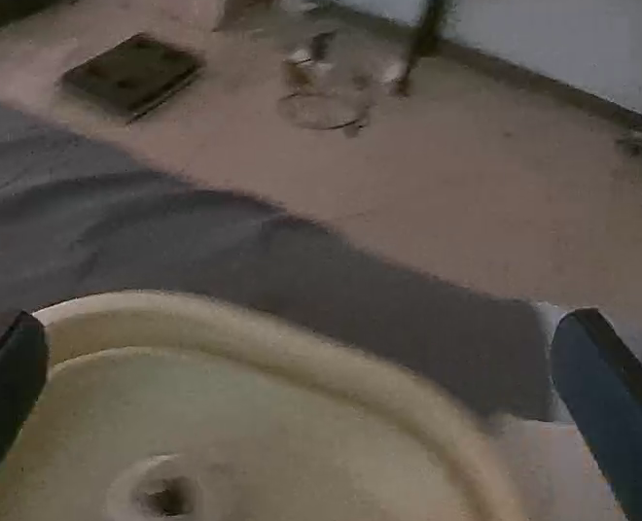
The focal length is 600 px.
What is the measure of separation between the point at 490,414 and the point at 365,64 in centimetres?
152.8

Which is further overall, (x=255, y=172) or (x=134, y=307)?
(x=255, y=172)

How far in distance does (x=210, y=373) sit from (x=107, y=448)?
0.059 m

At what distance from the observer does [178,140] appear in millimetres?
1212

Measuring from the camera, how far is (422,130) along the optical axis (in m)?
1.496

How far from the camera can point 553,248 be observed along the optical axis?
4.208 feet

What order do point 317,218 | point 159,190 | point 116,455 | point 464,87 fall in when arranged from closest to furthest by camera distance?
point 116,455, point 159,190, point 317,218, point 464,87

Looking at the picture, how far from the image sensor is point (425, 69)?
1.778 m

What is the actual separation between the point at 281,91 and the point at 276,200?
1.391ft

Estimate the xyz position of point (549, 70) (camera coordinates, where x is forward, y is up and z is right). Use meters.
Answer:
(1.852, 0.616, 0.781)

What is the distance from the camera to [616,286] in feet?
4.069

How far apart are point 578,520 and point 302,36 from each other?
1674 millimetres

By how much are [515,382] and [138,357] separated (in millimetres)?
204

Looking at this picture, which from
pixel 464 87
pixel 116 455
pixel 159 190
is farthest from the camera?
pixel 464 87

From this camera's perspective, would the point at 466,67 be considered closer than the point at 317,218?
No

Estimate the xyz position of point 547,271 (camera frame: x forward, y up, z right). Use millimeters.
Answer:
(1219, -37, 480)

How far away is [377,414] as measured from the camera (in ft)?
0.893

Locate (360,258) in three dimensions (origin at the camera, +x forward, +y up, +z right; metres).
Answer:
(0.373, 0.001, 0.024)

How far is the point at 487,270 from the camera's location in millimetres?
1178

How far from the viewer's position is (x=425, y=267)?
1136 mm

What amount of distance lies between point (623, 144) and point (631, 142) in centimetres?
3.6

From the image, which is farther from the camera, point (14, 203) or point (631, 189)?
point (631, 189)

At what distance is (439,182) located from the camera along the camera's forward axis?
135.3 cm
